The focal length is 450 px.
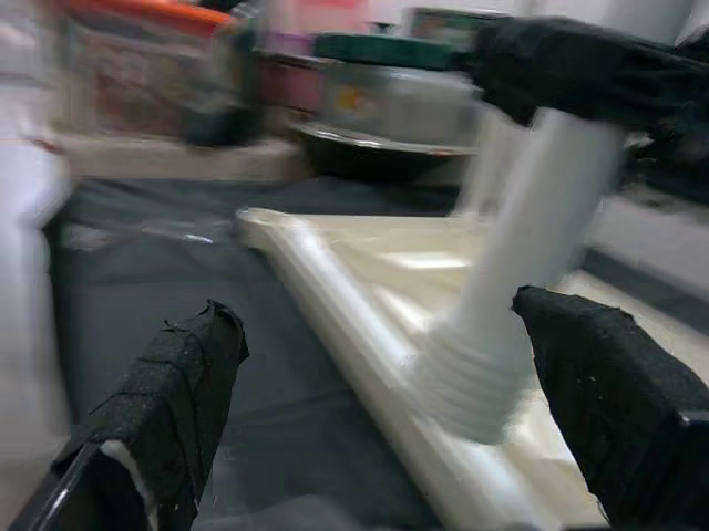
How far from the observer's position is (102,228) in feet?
1.71

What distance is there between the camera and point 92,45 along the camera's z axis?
863 millimetres

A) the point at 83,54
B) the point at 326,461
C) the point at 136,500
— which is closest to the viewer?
the point at 136,500

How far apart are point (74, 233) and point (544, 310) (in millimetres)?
540

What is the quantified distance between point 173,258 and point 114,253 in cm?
5.8

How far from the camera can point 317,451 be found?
0.28 metres

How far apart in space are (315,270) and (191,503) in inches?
15.17

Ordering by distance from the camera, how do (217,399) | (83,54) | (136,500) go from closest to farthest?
(136,500)
(217,399)
(83,54)

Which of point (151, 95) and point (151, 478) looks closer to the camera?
point (151, 478)

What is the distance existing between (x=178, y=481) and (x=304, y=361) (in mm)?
297

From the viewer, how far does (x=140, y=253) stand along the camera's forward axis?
47.9 centimetres

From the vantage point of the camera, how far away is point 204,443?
80 millimetres

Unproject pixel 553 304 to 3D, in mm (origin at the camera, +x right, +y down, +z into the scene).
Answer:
(40, 8, 92)

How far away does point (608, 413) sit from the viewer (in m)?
0.07

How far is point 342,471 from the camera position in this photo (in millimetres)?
275

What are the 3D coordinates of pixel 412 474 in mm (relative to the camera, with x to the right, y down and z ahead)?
(33, 129, 281)

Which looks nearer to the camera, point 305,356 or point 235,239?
point 305,356

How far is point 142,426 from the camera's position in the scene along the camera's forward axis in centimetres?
6.2

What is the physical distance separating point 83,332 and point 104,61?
2.449 ft

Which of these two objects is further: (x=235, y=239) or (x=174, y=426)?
(x=235, y=239)

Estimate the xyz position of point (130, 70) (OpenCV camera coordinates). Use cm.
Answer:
(-46.5, -40.0, 91.0)

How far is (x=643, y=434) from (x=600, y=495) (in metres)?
0.02

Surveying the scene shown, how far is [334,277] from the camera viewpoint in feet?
1.44
